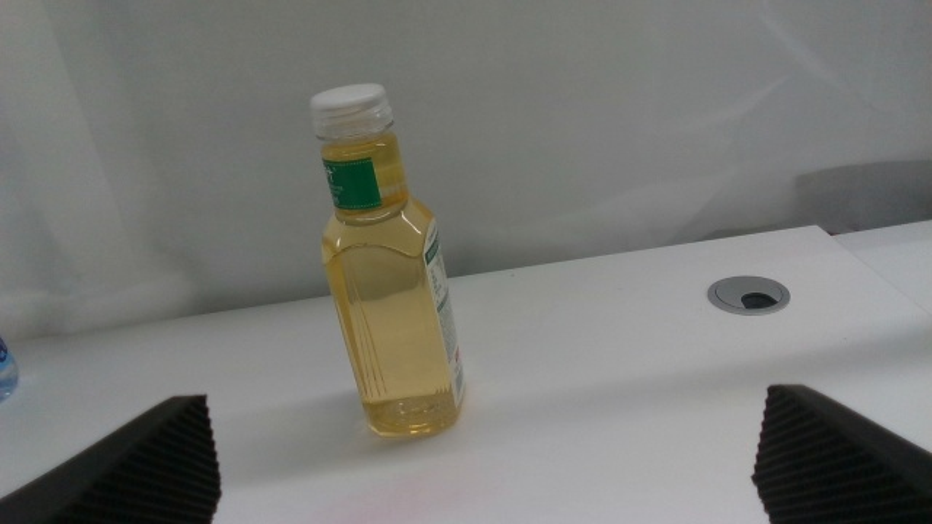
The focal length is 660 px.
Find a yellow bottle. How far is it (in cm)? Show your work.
Pixel: (388, 270)
Endpoints: (327, 271), (441, 250)
Size in the image = √((441 − 327)² + (271 − 250)²) = 116 px
Physical size ≈ 6.4 cm
Depth = focal length × physical size ÷ size in the image = 660 × 6.4 ÷ 116 = 36.4 cm
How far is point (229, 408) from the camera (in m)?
0.454
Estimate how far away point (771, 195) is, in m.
0.608
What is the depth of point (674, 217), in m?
0.607
